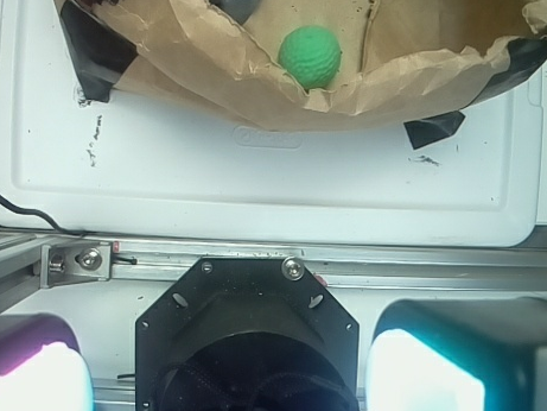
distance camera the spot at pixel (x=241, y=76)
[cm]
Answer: Approx. 15.5 cm
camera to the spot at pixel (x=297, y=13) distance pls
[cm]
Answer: Approx. 28.7 cm
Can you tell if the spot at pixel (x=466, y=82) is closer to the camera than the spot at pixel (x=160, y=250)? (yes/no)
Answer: Yes
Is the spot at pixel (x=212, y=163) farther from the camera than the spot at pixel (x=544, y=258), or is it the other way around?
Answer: The spot at pixel (x=544, y=258)
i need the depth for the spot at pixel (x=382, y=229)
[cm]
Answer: Approx. 29.3 cm
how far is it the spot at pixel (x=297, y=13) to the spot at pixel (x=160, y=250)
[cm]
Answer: Approx. 19.8 cm
